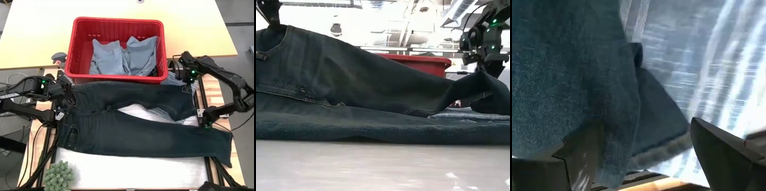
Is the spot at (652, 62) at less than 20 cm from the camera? yes
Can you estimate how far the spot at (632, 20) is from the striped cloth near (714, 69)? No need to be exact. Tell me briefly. The distance separating the striped cloth near (714, 69) and the spot at (632, 20) is roughly 9 cm.
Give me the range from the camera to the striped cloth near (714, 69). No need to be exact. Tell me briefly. The z-distance from the camera to the striped cloth near (714, 69) is 17 cm.
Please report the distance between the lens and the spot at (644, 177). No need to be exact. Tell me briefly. From where the picture was taken, the spot at (644, 177) is about 24 cm away.
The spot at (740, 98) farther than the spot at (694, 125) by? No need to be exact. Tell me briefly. Relative to the spot at (694, 125), the spot at (740, 98) is further back by 6 cm.
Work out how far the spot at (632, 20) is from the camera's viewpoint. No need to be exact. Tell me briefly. The distance between the lens and the spot at (632, 20) is 16 cm.
